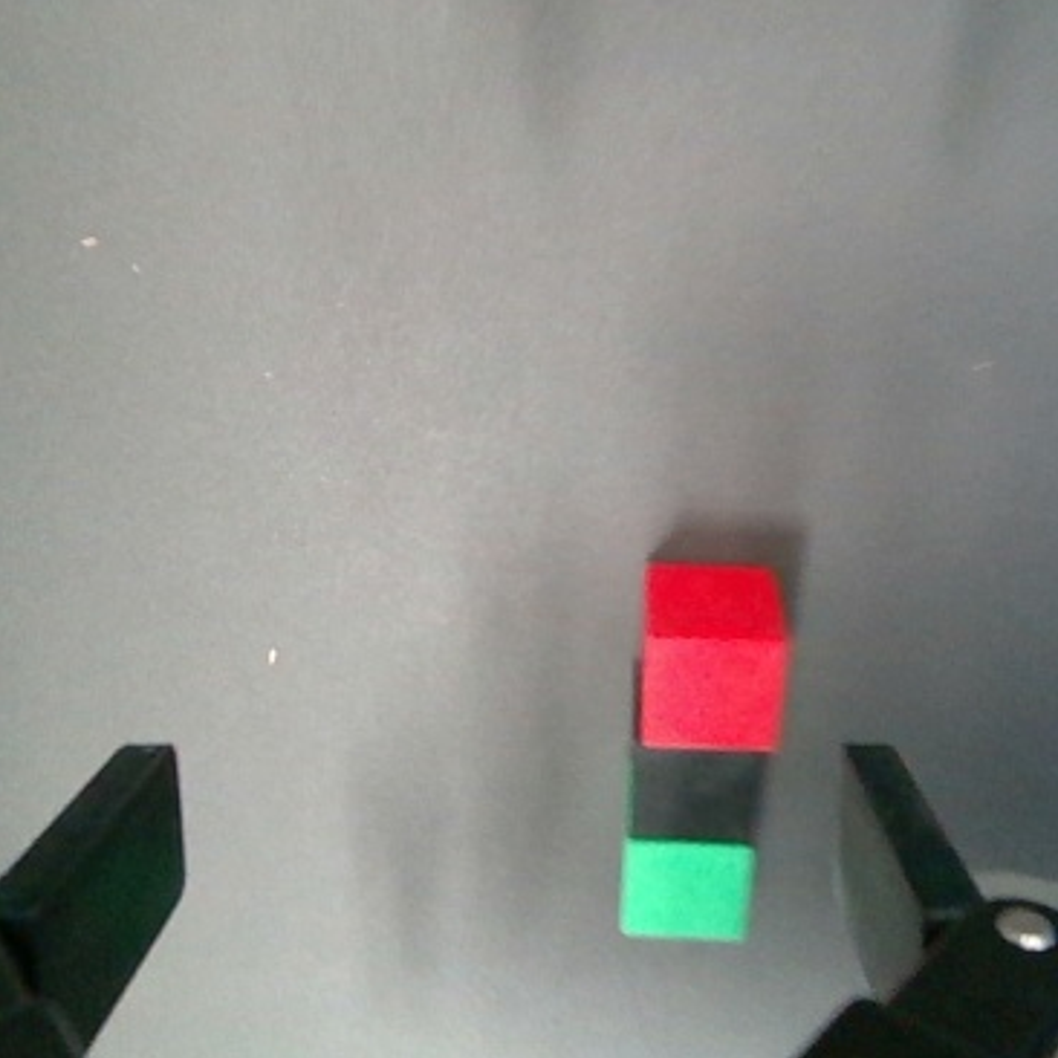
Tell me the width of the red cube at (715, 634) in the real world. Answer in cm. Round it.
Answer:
3 cm
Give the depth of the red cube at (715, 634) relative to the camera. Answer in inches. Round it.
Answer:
11 in
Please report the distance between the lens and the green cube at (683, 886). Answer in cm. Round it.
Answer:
33 cm
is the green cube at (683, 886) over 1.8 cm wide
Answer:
Yes
